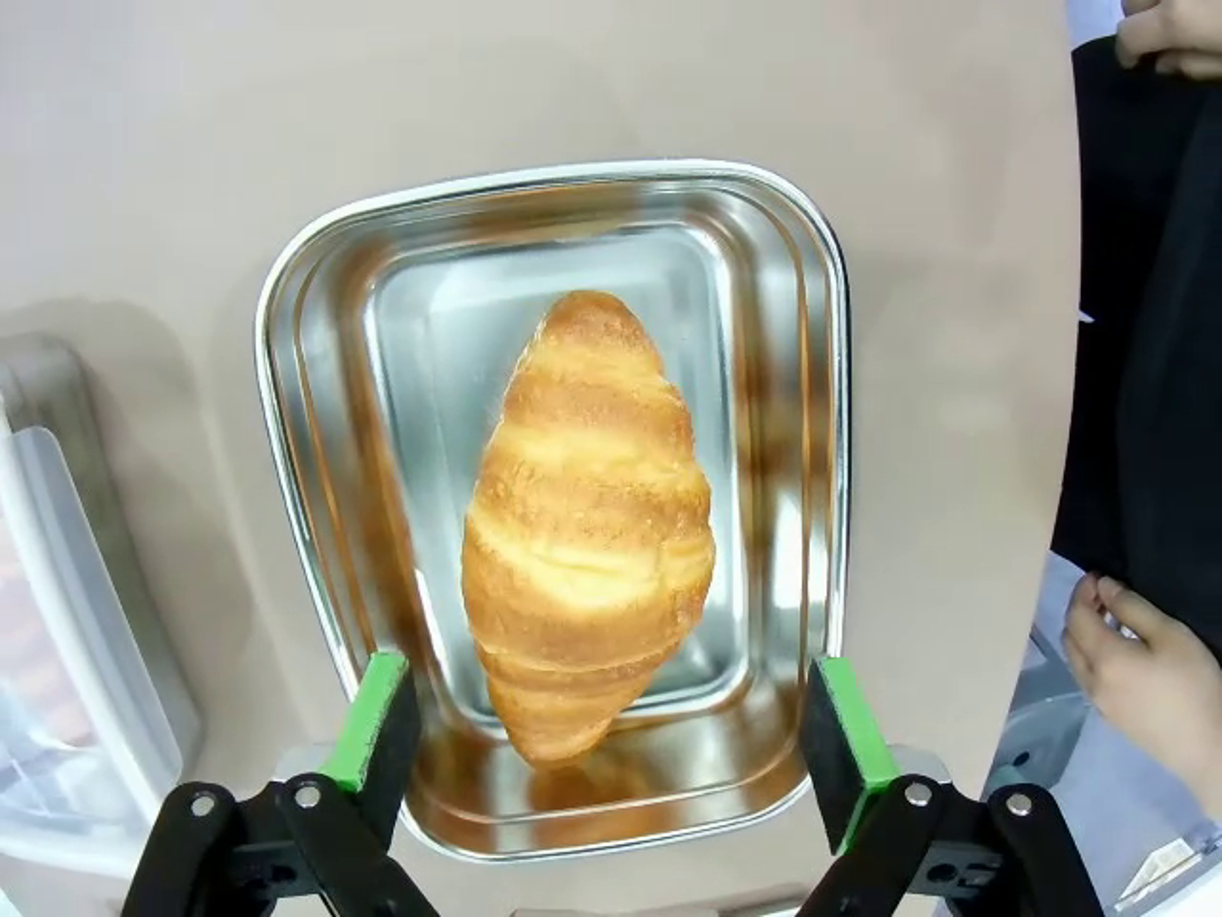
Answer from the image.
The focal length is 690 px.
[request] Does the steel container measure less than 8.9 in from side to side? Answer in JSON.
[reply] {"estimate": true}
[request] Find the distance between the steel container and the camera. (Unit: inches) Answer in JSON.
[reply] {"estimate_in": 6.8}
